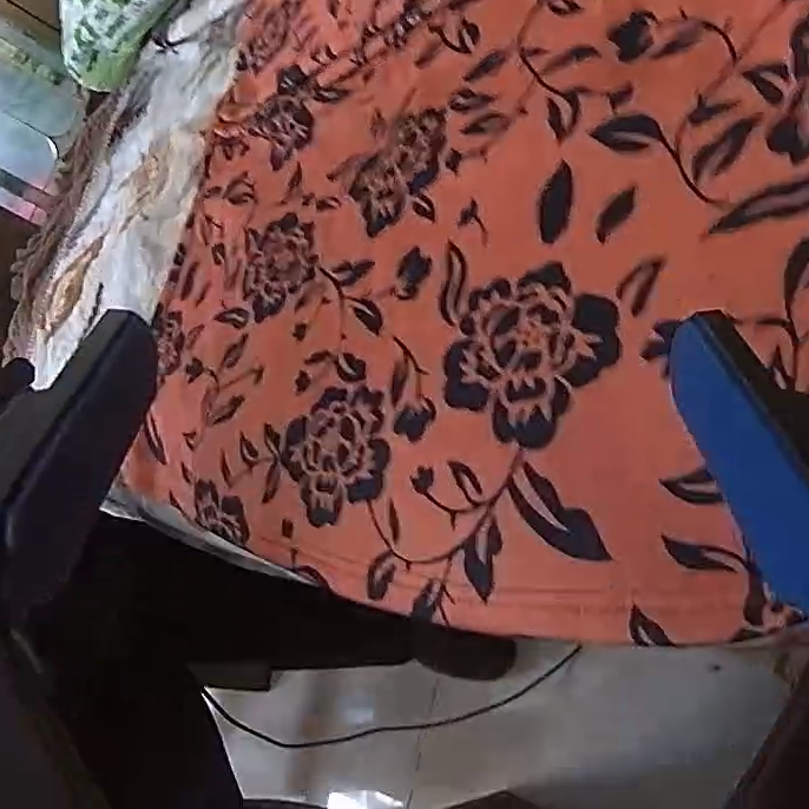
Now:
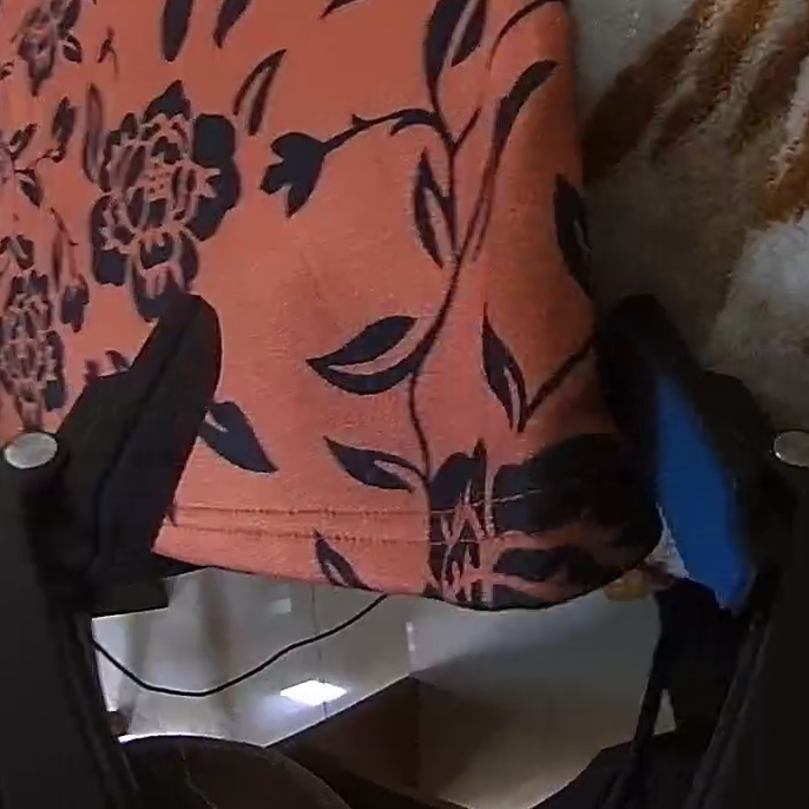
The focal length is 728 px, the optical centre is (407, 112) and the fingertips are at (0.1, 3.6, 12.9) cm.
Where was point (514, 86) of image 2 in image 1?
out of view
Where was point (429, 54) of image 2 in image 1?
[788, 280]
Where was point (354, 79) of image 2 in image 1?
[727, 288]
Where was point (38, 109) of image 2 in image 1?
[377, 249]
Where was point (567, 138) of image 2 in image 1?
out of view
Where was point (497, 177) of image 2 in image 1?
out of view
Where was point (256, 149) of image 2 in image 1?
[638, 327]
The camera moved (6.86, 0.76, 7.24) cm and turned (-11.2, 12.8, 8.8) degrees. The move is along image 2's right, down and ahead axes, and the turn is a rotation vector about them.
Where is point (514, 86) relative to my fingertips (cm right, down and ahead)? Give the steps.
Same point in image 1: out of view, so can't triangulate
Estimated depth ≈ 12.8 cm
Right of the camera = (x - centre x) * depth / focal length = (514 - 407) * 12.8 / 728 = 1.9 cm
Down from the camera = (y - centre y) * depth / focal length = (86 - 112) * 12.8 / 728 = -0.5 cm
Offset = (right, down, depth) - fingertips = (1.9, -0.5, 12.8) - (0.1, 3.6, 12.9) = (1.8, -4.1, -0.1) cm
Would the fingertips close on that exact spot? no
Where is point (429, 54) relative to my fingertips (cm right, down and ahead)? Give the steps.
Same point in image 1: (788, 280)
Lens distortion: too large to triangulate
Estimated depth ≈ 15.0 cm
Right of the camera = (x - centre x) * depth / focal length = (429 - 407) * 15.0 / 728 = 0.5 cm
Down from the camera = (y - centre y) * depth / focal length = (54 - 112) * 15.0 / 728 = -1.2 cm
Offset = (right, down, depth) - fingertips = (0.5, -1.2, 15.0) - (0.1, 3.6, 12.9) = (0.4, -4.8, 2.1) cm
Would the fingertips close on that exact spot? no
